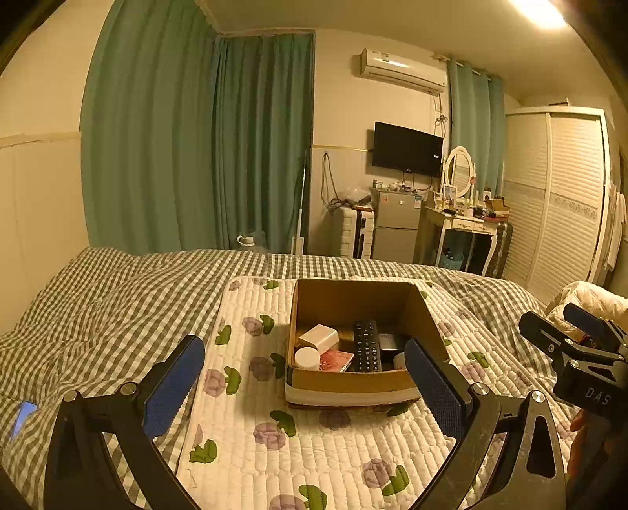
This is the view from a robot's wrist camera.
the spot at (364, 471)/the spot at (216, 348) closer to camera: the spot at (364, 471)
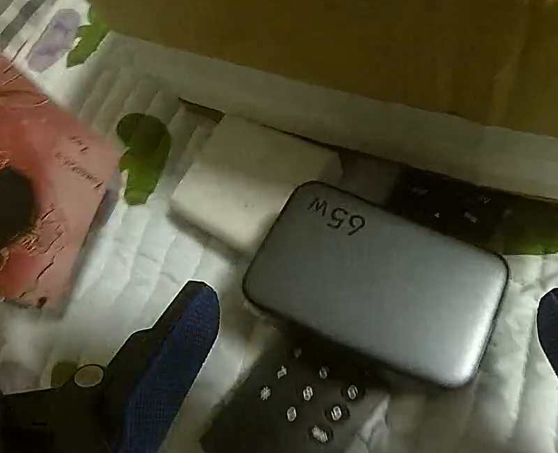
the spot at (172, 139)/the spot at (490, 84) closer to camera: the spot at (490, 84)
